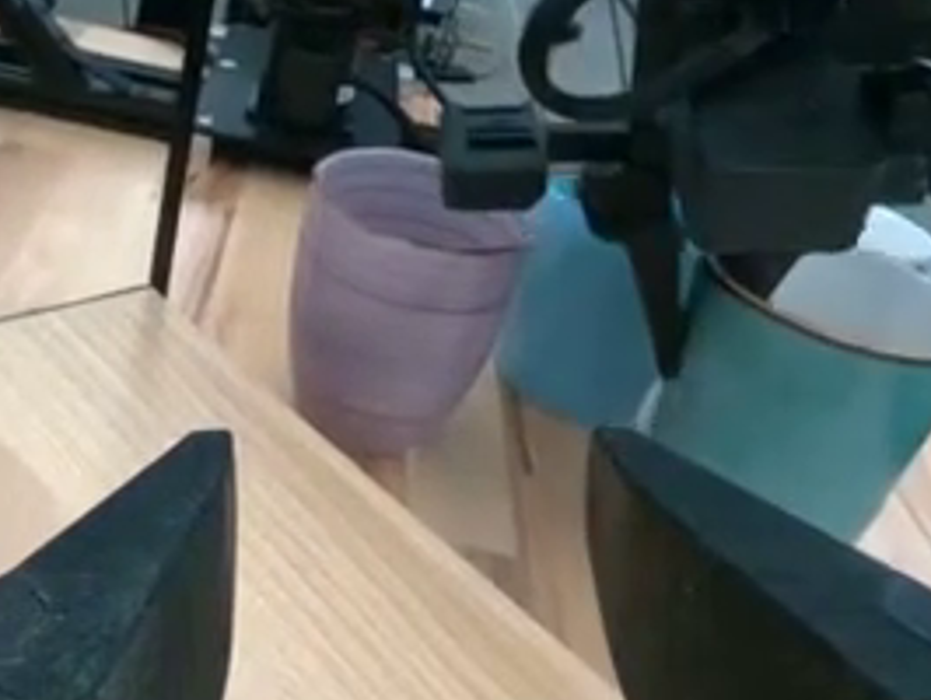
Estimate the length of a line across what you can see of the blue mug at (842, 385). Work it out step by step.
Actual size ≈ 8.8 cm
Edges: (694, 304), (930, 433)
Apparent size = √((930 − 694)² + (433 − 304)²) = 269 px
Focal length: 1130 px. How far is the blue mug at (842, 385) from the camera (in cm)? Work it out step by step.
Distance from the camera = focal length × actual size / apparent size = 1130 × 8.8 / 269 = 37.0 cm
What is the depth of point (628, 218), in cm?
37.9
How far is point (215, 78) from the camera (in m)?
0.727
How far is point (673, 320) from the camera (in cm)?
39.0
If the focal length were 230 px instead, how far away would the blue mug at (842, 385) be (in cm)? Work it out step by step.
Distance from the camera = focal length × actual size / apparent size = 230 × 8.8 / 269 = 7.5 cm
